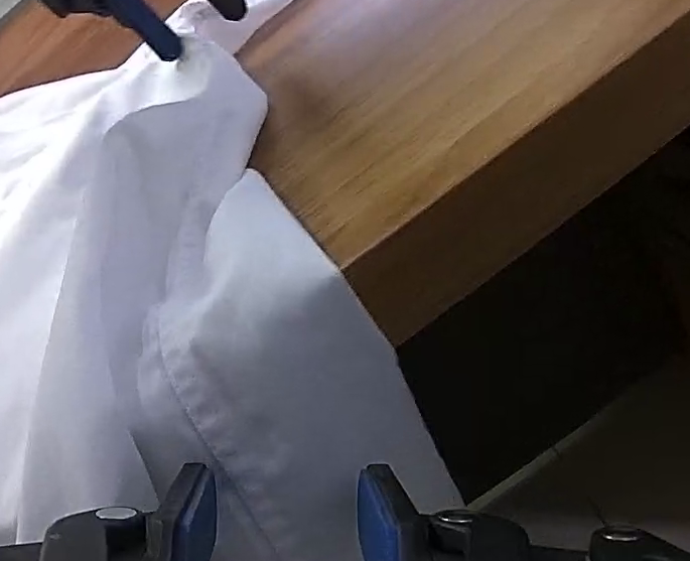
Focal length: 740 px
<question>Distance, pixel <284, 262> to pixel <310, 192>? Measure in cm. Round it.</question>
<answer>4 cm.</answer>
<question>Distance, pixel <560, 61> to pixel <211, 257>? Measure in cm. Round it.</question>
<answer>10 cm.</answer>
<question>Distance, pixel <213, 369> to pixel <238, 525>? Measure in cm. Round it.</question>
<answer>4 cm.</answer>
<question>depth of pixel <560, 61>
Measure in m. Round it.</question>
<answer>0.18 m.</answer>
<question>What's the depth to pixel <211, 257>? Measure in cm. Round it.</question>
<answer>19 cm.</answer>
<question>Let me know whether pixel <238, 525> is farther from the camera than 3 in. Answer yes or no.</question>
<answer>Yes.</answer>
